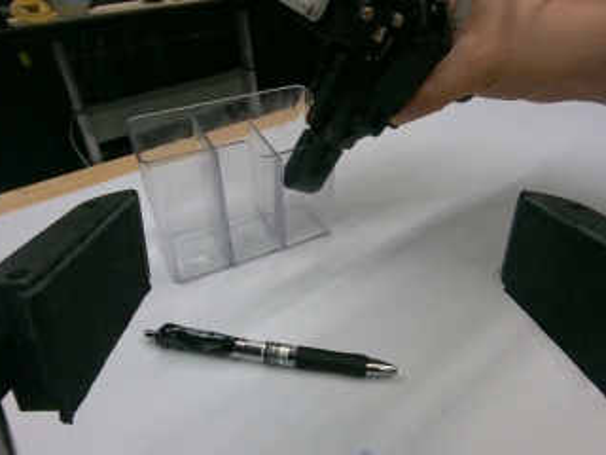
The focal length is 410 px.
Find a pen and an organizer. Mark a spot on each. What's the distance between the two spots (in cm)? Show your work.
Pen: pixel (192, 340), depth ≈ 24.1 cm
Organizer: pixel (243, 127), depth ≈ 31.6 cm
Difference across the image ≈ 14.4 cm
Depth difference = 31.6 − 24.1 = 7.5 cm
Straight-line distance = √(difference across the image² + depth difference²) = √(14.4² + 7.5²) = 16.2 cm
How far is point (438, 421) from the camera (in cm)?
20.1
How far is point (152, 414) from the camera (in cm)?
21.4
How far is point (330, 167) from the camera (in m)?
0.28
